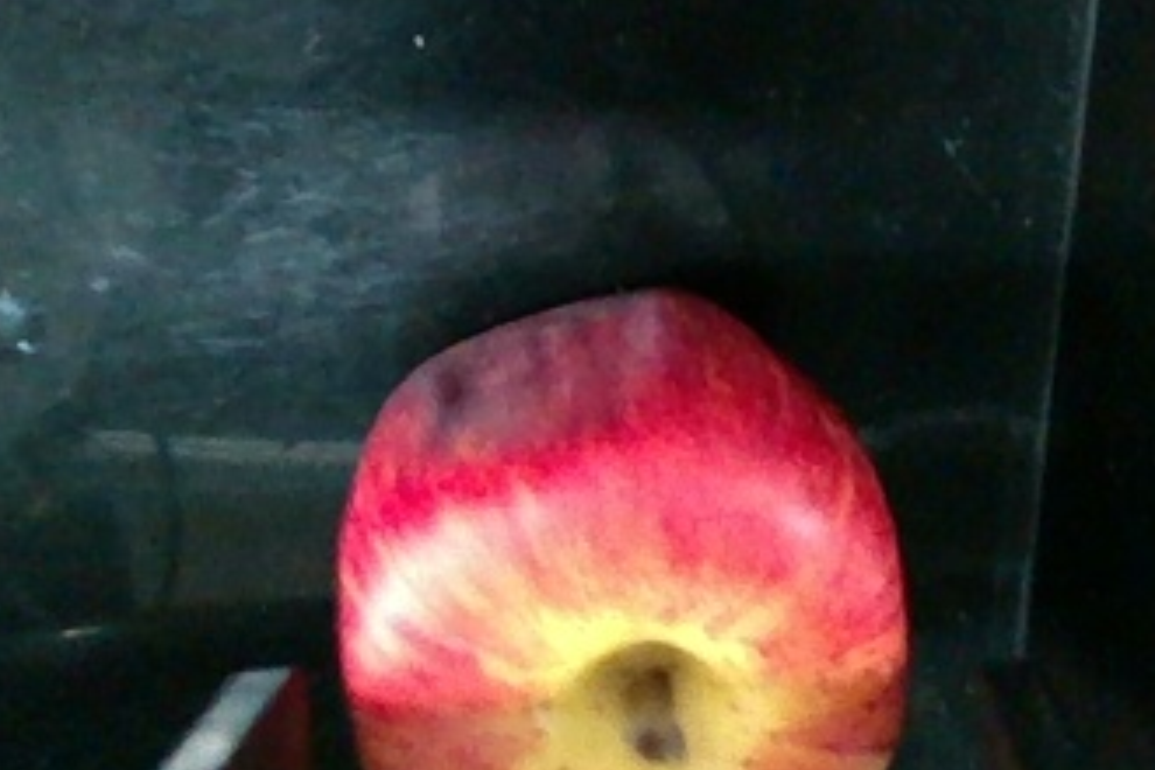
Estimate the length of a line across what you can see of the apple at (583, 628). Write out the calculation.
Actual span ≈ 6.0 cm
Edge pixels: (346, 680), (900, 561)
Span in the image = √((900 - 346)² + (680 - 561)²) = 567 px
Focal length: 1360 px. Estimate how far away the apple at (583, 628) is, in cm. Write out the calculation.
Depth = focal length × actual span / span in the image = 1360 × 6.0 / 567 = 14.4 cm
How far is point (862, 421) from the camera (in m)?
0.21
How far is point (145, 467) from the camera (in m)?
0.19
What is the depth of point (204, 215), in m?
0.18
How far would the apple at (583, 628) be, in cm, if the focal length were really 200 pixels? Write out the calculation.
Depth = focal length × actual span / span in the image = 200 × 6.0 / 567 = 2.1 cm
